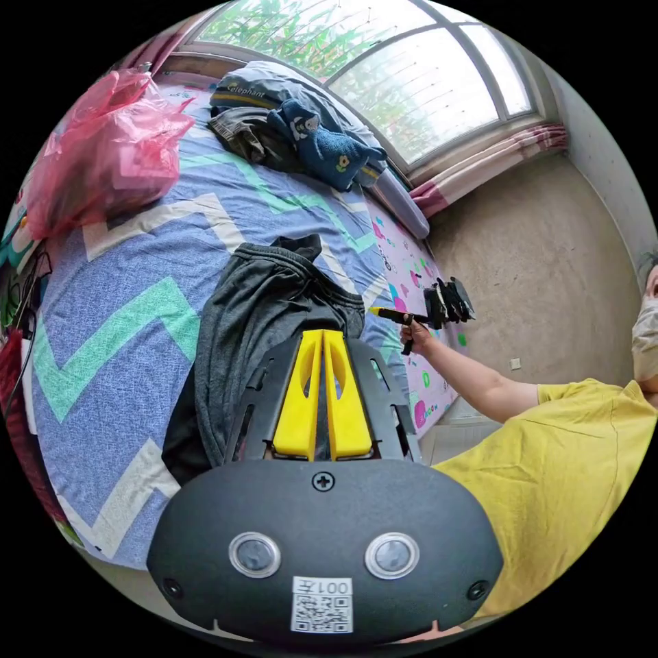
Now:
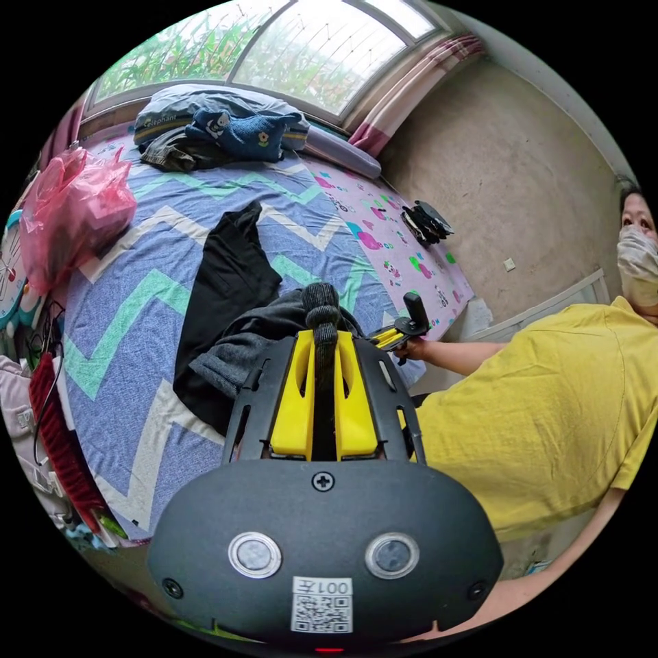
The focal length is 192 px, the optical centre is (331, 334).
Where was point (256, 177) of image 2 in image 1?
[319, 202]
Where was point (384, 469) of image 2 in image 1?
on the gripper
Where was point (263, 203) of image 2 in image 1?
[321, 238]
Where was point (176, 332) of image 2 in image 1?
[177, 382]
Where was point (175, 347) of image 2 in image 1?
[171, 403]
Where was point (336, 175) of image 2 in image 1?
[388, 225]
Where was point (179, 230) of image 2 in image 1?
[217, 235]
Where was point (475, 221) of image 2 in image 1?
[497, 313]
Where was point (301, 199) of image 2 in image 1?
[357, 245]
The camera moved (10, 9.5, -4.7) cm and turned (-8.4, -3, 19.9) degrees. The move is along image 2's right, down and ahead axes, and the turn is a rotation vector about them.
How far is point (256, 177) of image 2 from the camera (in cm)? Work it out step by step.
Match in image 1: (319, 202)
Lens distortion: too large to triangulate
Depth by eye ~ 50.2 cm
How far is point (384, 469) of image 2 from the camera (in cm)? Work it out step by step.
Match in image 1: it moves with the camera, so can't triangulate
Depth by eye ~ 4.9 cm
